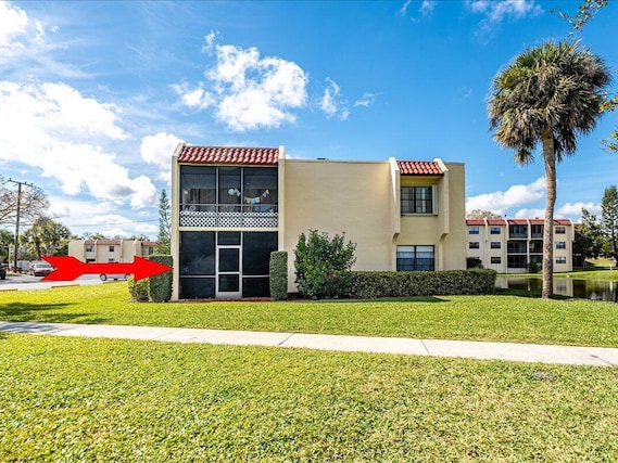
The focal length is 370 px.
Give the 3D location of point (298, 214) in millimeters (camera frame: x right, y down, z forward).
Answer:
(-481, -793, 16983)

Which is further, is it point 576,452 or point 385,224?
point 385,224

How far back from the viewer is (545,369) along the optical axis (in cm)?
532

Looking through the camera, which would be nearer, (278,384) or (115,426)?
(115,426)

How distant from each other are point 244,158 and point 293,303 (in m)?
6.78

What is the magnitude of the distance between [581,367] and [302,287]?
34.4 ft

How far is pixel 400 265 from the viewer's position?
1720 cm

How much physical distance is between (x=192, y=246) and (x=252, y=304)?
4.63 meters

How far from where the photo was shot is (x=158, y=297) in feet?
48.1

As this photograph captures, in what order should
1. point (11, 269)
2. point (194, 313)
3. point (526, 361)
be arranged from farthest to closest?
1. point (11, 269)
2. point (194, 313)
3. point (526, 361)

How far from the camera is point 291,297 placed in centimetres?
1551

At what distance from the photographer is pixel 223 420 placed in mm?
3907

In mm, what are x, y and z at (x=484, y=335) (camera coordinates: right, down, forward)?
(3645, 2158, 7553)

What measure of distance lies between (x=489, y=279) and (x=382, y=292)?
481cm

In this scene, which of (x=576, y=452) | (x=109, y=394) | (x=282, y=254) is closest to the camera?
(x=576, y=452)

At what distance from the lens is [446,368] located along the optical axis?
5381mm

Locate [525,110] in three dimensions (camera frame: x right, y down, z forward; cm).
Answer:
(852, -479, 1432)

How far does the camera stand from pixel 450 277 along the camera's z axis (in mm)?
15375

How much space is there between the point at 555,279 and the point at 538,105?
89.7 feet

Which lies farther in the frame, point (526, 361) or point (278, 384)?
point (526, 361)

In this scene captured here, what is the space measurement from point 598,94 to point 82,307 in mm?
19773

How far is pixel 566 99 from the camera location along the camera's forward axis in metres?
13.6

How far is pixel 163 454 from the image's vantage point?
11.1 ft
